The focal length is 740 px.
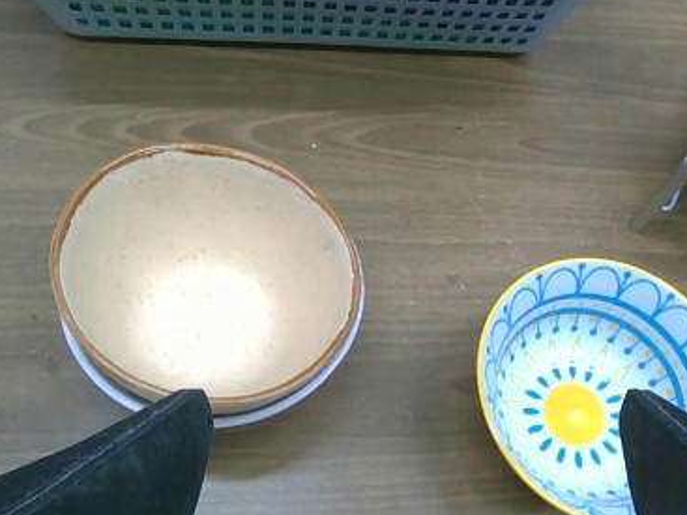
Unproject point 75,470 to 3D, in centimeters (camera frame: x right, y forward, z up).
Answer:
(-3.6, 10.4, -2.9)

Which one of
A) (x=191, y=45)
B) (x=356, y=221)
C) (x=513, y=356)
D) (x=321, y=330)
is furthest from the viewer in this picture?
(x=191, y=45)

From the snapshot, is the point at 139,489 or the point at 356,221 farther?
the point at 356,221

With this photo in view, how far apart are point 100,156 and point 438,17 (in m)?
0.192

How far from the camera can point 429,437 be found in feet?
1.110

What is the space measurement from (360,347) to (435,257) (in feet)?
0.213

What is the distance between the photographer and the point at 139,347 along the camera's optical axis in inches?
12.22

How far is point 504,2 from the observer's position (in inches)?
15.33

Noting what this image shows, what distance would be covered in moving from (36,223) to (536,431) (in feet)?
0.850

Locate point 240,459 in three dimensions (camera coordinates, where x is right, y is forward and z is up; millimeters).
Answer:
(-45, 328, -90)

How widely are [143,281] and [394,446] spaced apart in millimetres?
132

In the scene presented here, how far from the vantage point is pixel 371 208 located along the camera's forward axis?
0.395m

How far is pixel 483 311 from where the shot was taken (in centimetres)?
37.2

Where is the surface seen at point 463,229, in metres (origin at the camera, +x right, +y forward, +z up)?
(0.065, 0.394, 0.015)

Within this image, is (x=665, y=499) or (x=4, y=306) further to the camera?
(x=4, y=306)

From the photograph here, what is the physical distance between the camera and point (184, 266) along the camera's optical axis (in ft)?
1.100

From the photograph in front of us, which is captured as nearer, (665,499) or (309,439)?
(665,499)

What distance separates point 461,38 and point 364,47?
0.058 meters

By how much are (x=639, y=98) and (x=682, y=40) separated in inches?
2.67

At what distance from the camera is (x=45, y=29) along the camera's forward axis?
0.432 meters

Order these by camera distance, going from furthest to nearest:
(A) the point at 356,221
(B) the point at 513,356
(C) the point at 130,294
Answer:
(A) the point at 356,221
(B) the point at 513,356
(C) the point at 130,294

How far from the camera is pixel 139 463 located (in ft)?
0.394

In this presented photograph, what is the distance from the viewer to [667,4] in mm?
492
